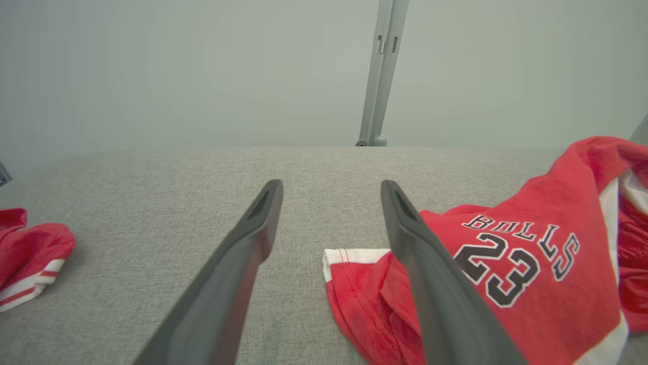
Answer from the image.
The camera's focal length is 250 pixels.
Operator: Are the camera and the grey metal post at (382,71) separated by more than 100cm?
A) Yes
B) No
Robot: B
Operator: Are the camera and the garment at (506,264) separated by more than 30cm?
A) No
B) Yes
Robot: A
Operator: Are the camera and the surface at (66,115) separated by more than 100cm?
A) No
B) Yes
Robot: A
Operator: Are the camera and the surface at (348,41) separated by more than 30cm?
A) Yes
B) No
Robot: A
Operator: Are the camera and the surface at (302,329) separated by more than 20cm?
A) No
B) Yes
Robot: A
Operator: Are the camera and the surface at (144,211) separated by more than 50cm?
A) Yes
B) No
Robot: B
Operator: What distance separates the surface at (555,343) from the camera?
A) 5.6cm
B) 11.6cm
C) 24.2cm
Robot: B
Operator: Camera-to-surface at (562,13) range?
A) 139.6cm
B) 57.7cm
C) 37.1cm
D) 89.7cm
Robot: B
